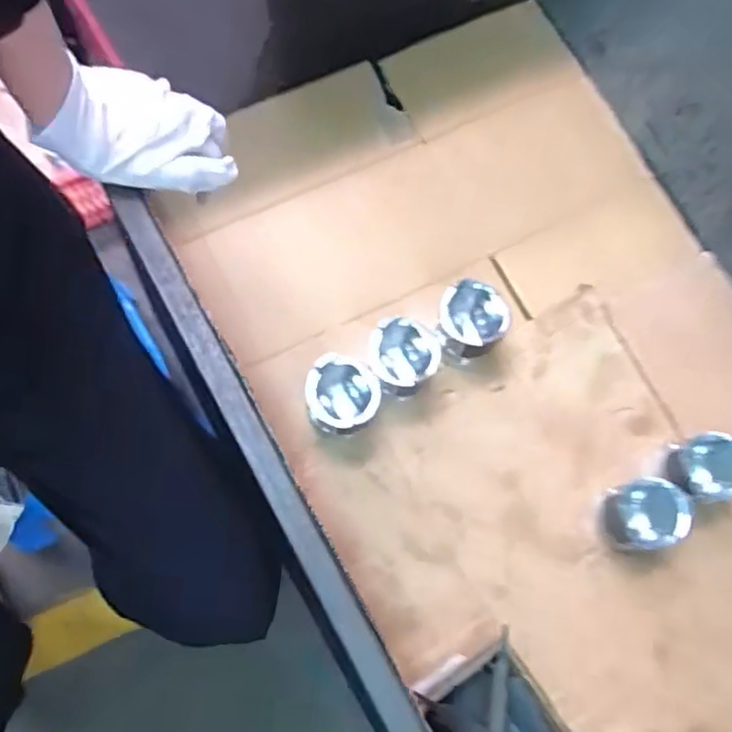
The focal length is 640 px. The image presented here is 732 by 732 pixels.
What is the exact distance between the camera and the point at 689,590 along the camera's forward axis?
2.516 ft

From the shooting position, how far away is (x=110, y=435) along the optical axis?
20.82 inches

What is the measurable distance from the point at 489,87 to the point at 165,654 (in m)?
0.98

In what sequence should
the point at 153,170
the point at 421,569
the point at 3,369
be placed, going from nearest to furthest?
1. the point at 153,170
2. the point at 3,369
3. the point at 421,569

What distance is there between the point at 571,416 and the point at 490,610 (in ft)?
0.86

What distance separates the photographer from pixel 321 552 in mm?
398

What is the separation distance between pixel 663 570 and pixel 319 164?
27.24 inches

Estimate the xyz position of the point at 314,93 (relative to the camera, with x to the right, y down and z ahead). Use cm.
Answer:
(-7.4, -37.4, 93.0)

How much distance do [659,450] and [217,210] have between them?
651 mm

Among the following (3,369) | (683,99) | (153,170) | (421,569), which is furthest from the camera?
(683,99)

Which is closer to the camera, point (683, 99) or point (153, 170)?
point (153, 170)

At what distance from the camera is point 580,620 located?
74.4 centimetres

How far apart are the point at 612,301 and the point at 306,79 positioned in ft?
1.72

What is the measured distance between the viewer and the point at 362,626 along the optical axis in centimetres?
39.0

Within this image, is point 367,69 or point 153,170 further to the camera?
point 367,69

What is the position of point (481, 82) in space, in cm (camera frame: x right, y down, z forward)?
(16.3, -40.0, 96.6)

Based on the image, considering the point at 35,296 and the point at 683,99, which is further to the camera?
the point at 683,99

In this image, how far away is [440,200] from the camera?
0.91 m

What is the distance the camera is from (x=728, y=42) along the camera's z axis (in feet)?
2.60

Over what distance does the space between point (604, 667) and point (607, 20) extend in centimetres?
83.7

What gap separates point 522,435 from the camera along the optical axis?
794 mm

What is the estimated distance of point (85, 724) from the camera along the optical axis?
34.40 inches

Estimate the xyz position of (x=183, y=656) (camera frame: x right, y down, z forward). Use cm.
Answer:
(-28.7, 45.7, 94.5)
